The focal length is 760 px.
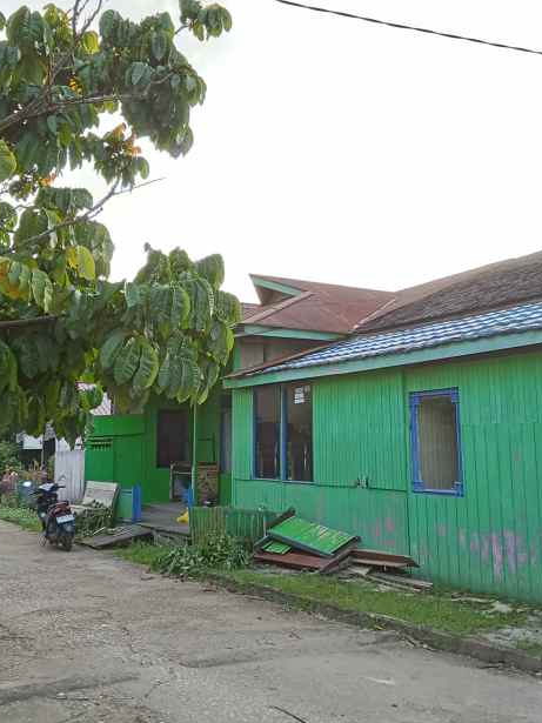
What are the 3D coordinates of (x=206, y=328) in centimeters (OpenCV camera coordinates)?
(-35, -18, 404)

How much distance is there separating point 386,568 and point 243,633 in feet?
9.99

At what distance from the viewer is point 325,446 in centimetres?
1165

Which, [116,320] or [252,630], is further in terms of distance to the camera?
[252,630]

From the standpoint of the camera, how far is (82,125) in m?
5.62

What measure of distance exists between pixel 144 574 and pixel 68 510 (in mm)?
3471

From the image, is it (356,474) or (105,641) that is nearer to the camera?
(105,641)

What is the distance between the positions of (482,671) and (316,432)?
5930 millimetres

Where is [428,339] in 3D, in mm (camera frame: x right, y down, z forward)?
(2077, -295, 9996)

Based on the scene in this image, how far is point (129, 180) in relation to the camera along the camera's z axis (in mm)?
6073

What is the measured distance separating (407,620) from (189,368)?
465cm

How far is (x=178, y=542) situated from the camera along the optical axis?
1289 cm

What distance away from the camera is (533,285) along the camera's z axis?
11620 mm

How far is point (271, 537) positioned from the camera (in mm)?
11542

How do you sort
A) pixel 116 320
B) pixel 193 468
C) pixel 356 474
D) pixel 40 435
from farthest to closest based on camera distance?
pixel 193 468 > pixel 356 474 > pixel 40 435 > pixel 116 320

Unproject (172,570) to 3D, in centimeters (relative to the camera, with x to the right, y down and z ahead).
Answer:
(-145, 308, 1115)

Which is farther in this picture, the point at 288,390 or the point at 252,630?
the point at 288,390

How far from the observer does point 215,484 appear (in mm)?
16573

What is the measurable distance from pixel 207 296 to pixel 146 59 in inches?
104

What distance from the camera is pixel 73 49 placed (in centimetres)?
566

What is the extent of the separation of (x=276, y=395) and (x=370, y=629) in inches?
257

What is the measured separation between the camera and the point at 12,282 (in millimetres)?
3783

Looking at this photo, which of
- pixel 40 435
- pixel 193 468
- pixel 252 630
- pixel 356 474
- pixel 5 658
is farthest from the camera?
pixel 193 468
